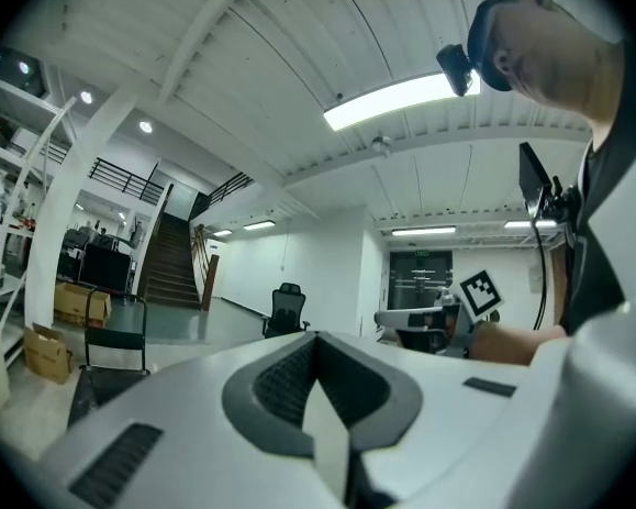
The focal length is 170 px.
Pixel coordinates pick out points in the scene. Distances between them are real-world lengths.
What's the as-the-crow-flies distance from point <365, 169> to point <337, 303>?
=> approx. 2.25 m
Estimate depth: point <403, 172>.
=> approx. 2.05 m
Tell me if point <186, 334> is beyond 0.9 m from the camera.
=> yes
Less than 3.3 m between the lens and point <269, 110>?
=> yes
please estimate depth for point <365, 169>
=> approx. 2.17 m
dist point <367, 157> to point <186, 334>?
=> approx. 3.18 m
distance from camera to point <337, 303>?
=> approx. 2.90 m
